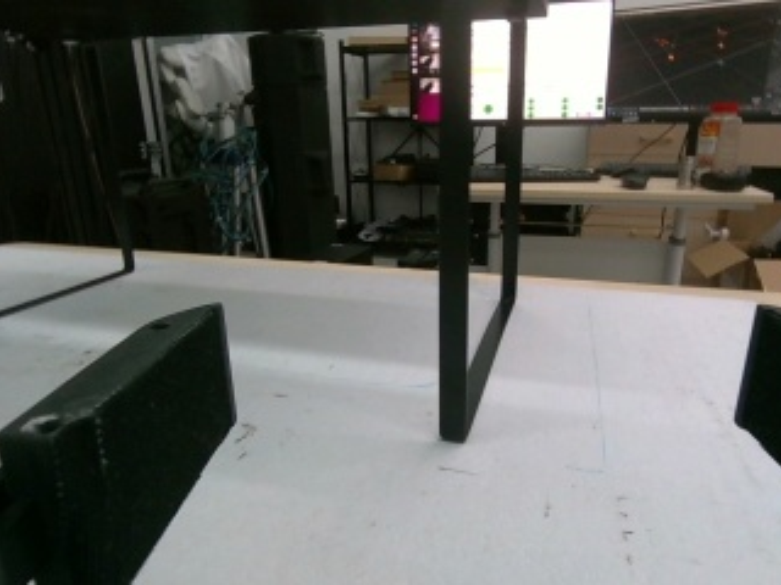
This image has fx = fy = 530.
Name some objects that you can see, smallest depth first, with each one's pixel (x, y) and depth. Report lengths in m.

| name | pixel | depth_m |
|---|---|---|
| black metal stand | [462, 381] | 0.222 |
| white desk | [608, 191] | 1.272 |
| clear plastic bottle | [718, 135] | 1.287 |
| black computer mouse | [633, 181] | 1.309 |
| computer monitor | [567, 47] | 1.530 |
| black keyboard | [491, 171] | 1.546 |
| black keyboard | [608, 169] | 1.558 |
| wooden drawer cabinet | [606, 142] | 2.340 |
| cardboard box | [381, 171] | 3.134 |

